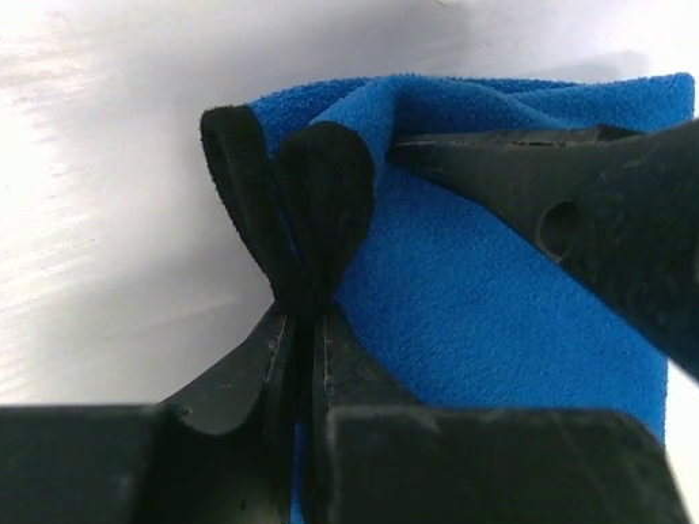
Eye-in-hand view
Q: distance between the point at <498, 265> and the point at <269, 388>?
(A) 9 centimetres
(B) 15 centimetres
(A) 9 centimetres
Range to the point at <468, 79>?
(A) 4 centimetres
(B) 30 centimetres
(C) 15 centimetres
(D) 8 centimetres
(C) 15 centimetres
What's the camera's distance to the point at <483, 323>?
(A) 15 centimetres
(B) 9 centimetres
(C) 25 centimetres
(A) 15 centimetres
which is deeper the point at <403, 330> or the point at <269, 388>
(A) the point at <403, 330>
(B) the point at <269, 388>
(A) the point at <403, 330>
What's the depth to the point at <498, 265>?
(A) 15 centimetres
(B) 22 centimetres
(A) 15 centimetres
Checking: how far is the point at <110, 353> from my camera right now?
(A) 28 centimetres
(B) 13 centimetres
(B) 13 centimetres
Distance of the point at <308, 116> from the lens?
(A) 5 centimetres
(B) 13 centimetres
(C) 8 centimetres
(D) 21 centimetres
(B) 13 centimetres
